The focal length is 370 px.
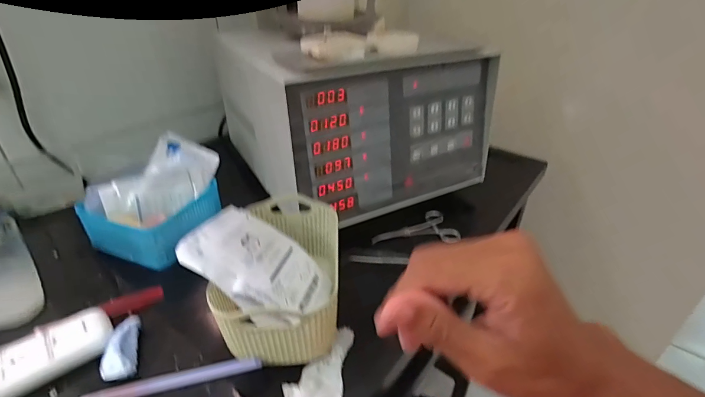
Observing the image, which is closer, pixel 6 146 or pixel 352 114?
pixel 352 114

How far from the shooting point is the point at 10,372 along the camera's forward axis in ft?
0.984

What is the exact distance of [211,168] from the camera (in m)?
0.523

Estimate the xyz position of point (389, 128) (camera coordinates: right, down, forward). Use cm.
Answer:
(4.9, -9.2, 48.3)

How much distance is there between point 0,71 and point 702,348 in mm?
2244

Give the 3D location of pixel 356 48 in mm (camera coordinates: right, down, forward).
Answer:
(5, -176, 430)

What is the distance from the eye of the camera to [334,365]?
348 millimetres

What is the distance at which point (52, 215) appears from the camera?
56.7 centimetres

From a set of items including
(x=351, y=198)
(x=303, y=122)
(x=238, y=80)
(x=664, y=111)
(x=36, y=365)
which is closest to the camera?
(x=36, y=365)

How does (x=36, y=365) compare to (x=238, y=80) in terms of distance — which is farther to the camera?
(x=238, y=80)

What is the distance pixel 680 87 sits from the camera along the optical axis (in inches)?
29.79

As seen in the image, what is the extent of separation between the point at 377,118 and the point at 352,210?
126mm

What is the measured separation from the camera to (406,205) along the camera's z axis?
1.790ft

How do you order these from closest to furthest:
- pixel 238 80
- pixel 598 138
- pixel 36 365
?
pixel 36 365, pixel 238 80, pixel 598 138

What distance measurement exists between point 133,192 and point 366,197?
0.312 metres

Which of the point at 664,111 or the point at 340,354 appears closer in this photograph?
the point at 340,354

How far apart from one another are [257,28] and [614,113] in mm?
883

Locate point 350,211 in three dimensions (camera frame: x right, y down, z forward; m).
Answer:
(-0.003, 0.017, 0.494)

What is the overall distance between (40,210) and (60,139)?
116 millimetres

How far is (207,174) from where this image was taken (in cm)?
52.2

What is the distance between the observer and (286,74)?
0.396 metres

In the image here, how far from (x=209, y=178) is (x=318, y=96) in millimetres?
212

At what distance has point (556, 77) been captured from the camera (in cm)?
100.7
